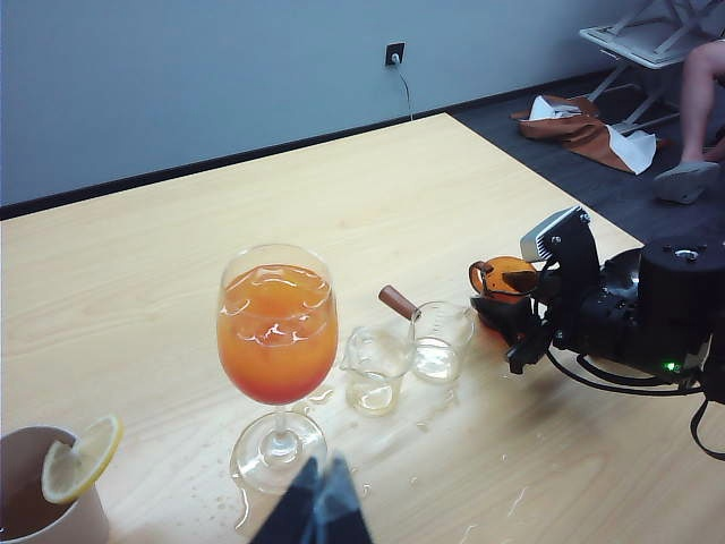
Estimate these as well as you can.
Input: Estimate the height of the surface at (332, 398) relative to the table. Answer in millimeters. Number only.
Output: 0
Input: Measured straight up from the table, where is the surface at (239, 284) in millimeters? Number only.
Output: 186
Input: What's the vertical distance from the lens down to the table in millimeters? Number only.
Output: 413
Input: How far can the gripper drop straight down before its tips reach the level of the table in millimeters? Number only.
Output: 320
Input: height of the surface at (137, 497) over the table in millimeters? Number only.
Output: 0
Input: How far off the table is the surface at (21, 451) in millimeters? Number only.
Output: 78
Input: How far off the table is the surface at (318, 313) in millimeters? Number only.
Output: 184
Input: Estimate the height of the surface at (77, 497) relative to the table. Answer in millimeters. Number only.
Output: 94
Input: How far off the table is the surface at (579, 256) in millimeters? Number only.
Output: 138
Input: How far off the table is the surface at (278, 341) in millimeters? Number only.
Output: 181
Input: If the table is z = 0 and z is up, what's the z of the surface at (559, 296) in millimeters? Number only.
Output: 102
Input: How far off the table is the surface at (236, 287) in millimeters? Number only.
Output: 185
